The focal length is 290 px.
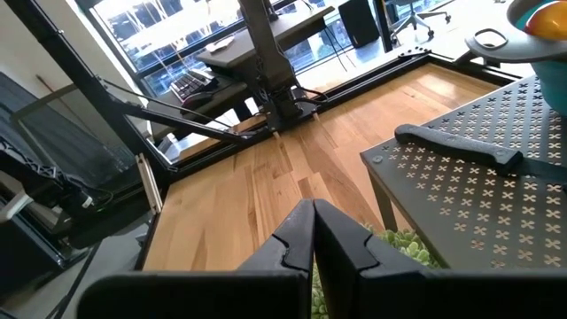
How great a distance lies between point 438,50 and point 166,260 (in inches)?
29.48

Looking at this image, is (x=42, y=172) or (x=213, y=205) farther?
(x=42, y=172)

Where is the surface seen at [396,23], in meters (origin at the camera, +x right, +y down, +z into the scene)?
(1.273, -1.620, 3.398)

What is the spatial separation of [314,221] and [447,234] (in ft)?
0.472

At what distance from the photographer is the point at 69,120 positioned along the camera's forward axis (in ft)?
5.459

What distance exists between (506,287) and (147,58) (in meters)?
3.907

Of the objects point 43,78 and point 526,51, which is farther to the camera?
point 43,78

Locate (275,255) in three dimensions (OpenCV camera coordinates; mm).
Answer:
(-3, 21, 64)

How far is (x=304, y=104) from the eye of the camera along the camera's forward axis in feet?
2.448

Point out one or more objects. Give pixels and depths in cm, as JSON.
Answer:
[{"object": "perforated stand", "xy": [470, 204], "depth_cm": 20.0}, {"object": "knife", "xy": [462, 147], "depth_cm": 22.8}]

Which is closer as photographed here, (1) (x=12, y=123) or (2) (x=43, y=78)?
(1) (x=12, y=123)

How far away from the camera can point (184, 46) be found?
3.365 metres

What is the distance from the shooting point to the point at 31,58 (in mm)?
2732

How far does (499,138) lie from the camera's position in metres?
0.234

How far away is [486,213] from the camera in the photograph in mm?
189

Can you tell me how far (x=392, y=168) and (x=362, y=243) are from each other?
0.670ft

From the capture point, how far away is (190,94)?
3.433 ft

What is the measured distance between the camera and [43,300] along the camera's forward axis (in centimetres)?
207.2
